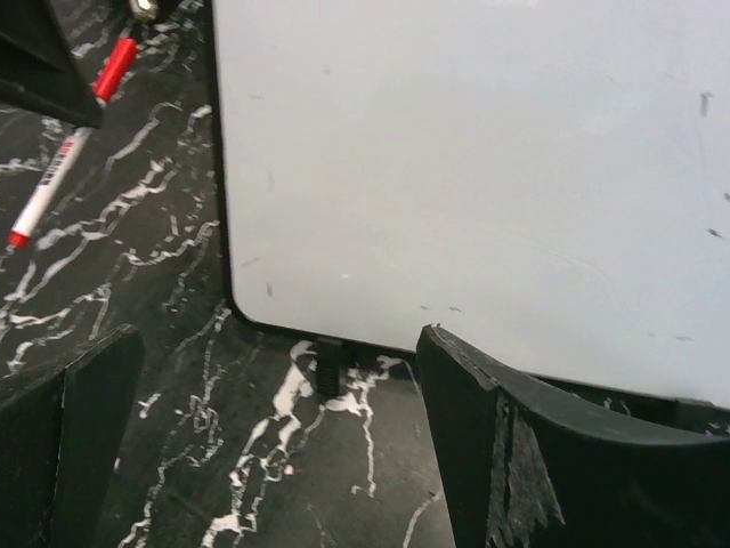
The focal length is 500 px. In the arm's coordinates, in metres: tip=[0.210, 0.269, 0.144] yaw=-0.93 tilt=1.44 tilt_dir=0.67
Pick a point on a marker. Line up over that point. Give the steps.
Marker: pixel (126, 50)
Spot straight below the gripper: (333, 442)
Error right in the image ~ -0.104 m
Error up in the image ~ 0.212 m
Image right, in the arm's axes = (cos(yaw), sin(yaw)) = (cos(-0.93), sin(-0.93)) = (0.598, -0.802)
Image up, in the arm's axes = (-sin(yaw), cos(yaw)) = (0.802, 0.598)
Move = error right * image right + error up * image up = -0.104 * (0.598, -0.802) + 0.212 * (0.802, 0.598) = (0.108, 0.210) m
Goal = tip + move = (0.210, 0.269) + (0.108, 0.210) = (0.318, 0.479) m
Length of the move = sqrt(0.108**2 + 0.210**2) = 0.236 m
Lined up before moving (within 0.02 m)? 0.236 >= 0.02, so no
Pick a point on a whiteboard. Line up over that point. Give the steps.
Whiteboard: pixel (505, 159)
Spot straight below the gripper: (333, 442)
Error right in the image ~ 0.087 m
Error up in the image ~ 0.078 m
Image right, in the arm's axes = (cos(yaw), sin(yaw)) = (cos(-0.93), sin(-0.93)) = (0.598, -0.802)
Image up, in the arm's axes = (-sin(yaw), cos(yaw)) = (0.802, 0.598)
Move = error right * image right + error up * image up = 0.087 * (0.598, -0.802) + 0.078 * (0.802, 0.598) = (0.115, -0.023) m
Goal = tip + move = (0.210, 0.269) + (0.115, -0.023) = (0.325, 0.246) m
Length of the move = sqrt(0.115**2 + (-0.023)**2) = 0.117 m
Lined up before moving (within 0.02 m)? 0.117 >= 0.02, so no
